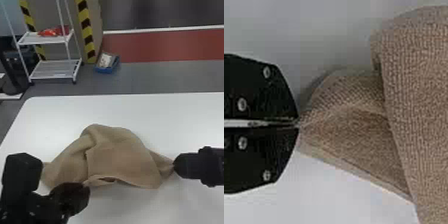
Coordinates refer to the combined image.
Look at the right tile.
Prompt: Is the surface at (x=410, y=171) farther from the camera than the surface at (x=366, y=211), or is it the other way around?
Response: the surface at (x=366, y=211)

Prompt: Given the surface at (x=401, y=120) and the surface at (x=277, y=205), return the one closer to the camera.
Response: the surface at (x=401, y=120)

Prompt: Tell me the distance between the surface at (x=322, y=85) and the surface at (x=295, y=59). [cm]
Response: 2.2 centimetres

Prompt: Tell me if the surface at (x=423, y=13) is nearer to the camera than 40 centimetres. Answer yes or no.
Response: yes

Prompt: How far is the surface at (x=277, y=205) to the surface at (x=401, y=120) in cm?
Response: 12.6 centimetres

